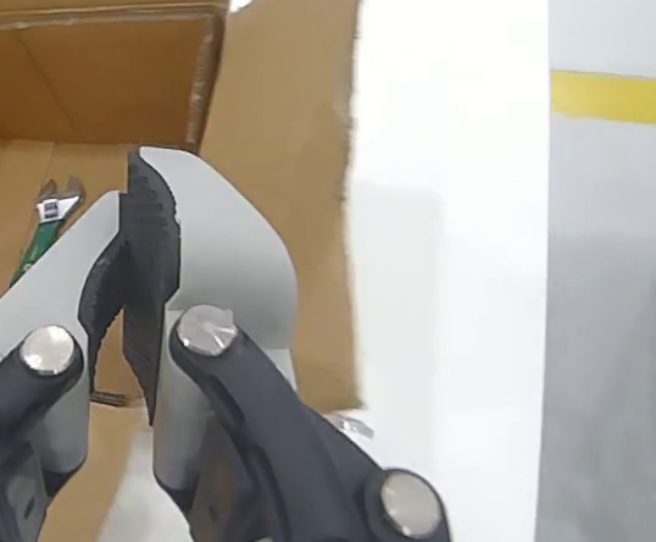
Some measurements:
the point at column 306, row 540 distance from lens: 0.070 m.
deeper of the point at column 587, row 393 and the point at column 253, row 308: The point at column 587, row 393.
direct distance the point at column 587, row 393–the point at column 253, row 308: 1.044 m.
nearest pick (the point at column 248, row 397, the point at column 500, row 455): The point at column 248, row 397.
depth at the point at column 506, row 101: 0.503 m.
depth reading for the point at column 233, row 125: 0.265 m.
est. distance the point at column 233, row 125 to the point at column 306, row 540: 0.221 m.
